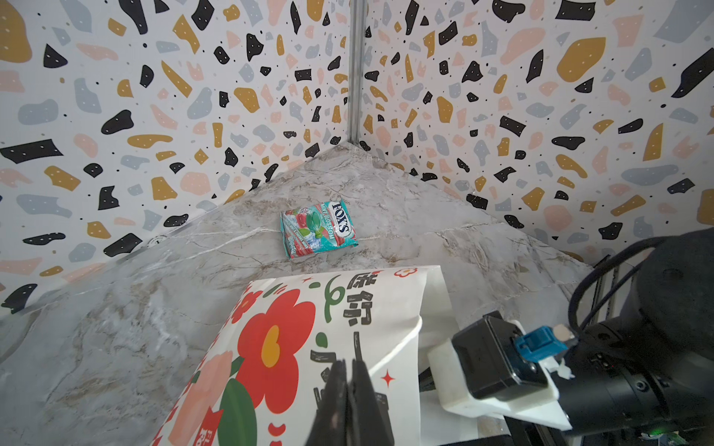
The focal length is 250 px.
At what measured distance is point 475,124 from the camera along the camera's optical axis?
0.60 m

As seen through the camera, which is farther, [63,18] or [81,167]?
[81,167]

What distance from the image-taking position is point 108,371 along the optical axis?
1.166 feet

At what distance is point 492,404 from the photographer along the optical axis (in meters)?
0.12

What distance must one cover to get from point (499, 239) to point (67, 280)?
2.817ft

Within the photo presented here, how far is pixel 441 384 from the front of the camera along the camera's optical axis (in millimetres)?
133

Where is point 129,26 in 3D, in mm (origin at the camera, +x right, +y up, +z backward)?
(-329, 291, -369)

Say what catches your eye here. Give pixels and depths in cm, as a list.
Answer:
- white paper bag (294,348): 19.5 cm
- loose pouch (318,229): 50.2 cm

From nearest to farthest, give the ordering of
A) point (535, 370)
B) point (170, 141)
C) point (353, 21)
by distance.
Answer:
point (535, 370) → point (170, 141) → point (353, 21)

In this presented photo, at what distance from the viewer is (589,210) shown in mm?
532

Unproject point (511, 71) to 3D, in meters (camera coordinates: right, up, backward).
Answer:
(0.326, 0.315, -0.510)

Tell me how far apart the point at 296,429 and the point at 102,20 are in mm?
539

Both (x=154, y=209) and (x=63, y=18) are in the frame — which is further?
(x=154, y=209)

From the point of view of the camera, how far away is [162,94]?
43.3cm

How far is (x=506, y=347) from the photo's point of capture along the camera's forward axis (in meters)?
0.12

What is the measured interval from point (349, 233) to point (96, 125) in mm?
442

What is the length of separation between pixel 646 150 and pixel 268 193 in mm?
754

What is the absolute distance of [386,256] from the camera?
513mm
